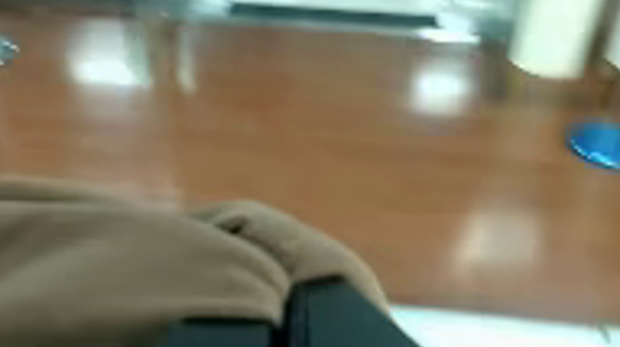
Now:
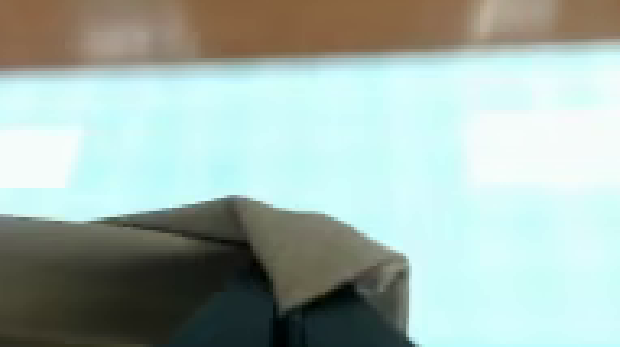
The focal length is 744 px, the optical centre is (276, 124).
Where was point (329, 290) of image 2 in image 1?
on the gripper
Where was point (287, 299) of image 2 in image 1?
on the gripper
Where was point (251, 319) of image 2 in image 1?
on the gripper
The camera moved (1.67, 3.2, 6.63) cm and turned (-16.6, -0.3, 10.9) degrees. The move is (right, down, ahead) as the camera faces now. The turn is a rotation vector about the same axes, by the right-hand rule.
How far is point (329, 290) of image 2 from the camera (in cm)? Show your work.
In image 1: it moves with the camera, so can't triangulate
Depth ≈ 16.2 cm
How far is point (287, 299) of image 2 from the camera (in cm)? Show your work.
In image 1: it moves with the camera, so can't triangulate
Depth ≈ 16.0 cm
